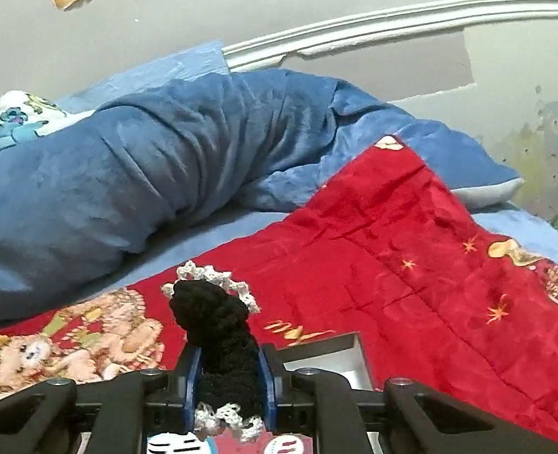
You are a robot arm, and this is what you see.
Let me know the depth of the surface at (519, 136).
(A) 651 mm (B) 2309 mm (C) 345 mm (D) 1226 mm
D
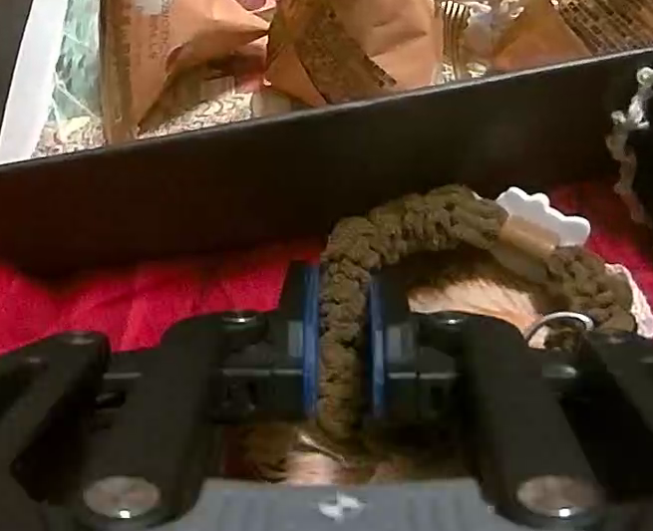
Let me know the depth of the surface at (411, 203).
(A) 332 mm (B) 82 mm (C) 165 mm
C
